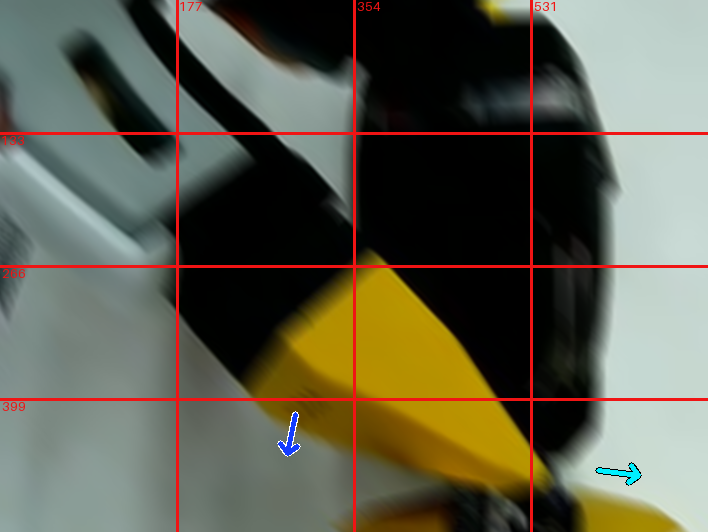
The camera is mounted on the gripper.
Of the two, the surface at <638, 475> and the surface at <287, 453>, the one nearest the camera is the surface at <638, 475>.
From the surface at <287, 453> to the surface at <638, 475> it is 3.9 inches.
